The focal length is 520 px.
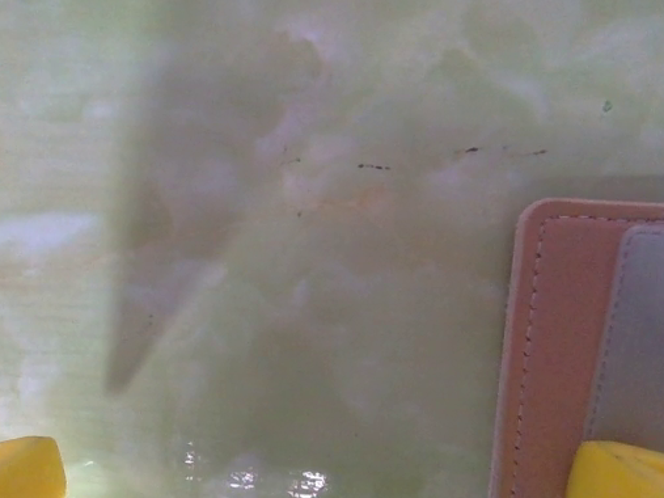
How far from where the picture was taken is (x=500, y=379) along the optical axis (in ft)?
0.311

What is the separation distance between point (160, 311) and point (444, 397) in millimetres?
55

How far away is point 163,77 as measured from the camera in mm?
91

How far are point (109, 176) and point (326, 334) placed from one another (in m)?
0.049

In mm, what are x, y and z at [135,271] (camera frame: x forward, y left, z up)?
(94, 36, -4)

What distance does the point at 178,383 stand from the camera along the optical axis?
96mm

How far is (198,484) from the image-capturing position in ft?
0.319

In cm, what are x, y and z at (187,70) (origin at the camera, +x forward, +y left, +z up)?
(9.0, 2.5, 3.1)

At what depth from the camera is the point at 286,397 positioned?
0.095 meters

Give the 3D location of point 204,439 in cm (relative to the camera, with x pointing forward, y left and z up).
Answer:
(9.6, 2.4, -3.7)

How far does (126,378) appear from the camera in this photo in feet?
0.314

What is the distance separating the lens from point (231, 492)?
0.319 ft

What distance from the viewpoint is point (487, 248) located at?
0.304 feet

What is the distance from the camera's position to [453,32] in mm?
89

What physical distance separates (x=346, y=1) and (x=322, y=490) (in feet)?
0.292

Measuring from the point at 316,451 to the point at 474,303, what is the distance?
41 millimetres

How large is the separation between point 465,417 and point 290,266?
0.141ft

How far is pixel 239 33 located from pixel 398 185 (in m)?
0.038
